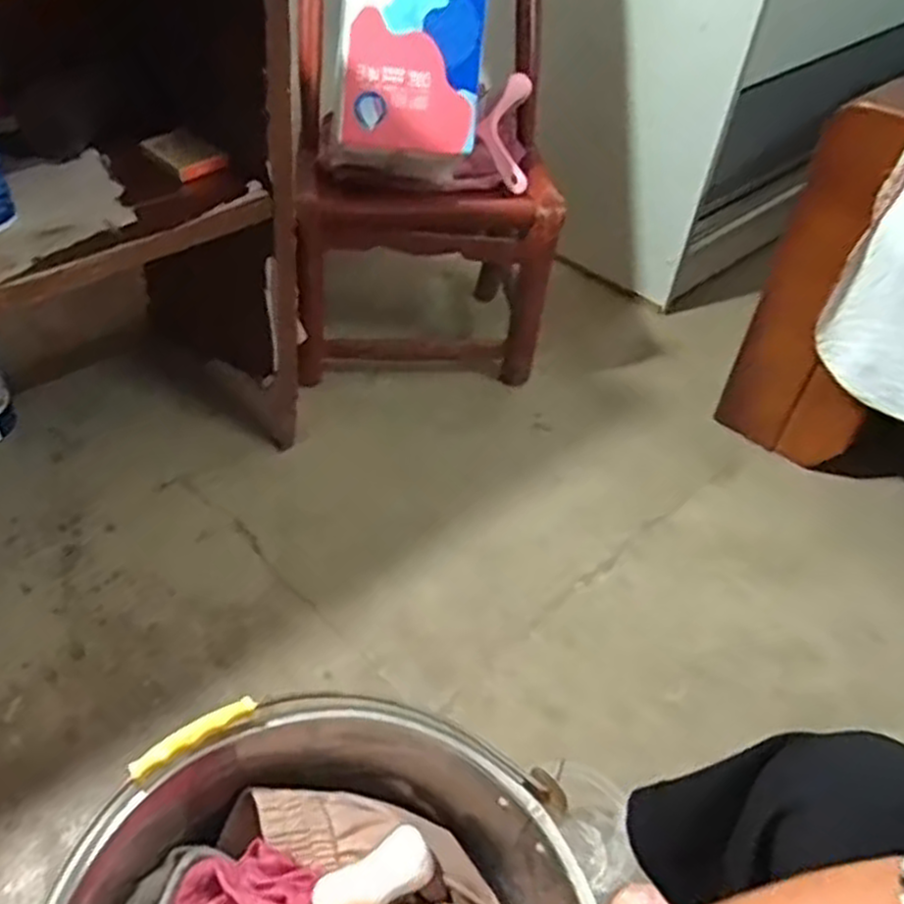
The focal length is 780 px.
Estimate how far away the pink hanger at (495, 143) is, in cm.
110.0
